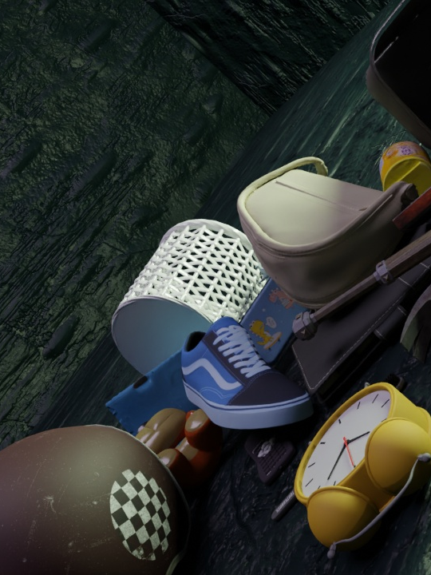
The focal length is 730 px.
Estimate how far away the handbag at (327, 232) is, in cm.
85.3
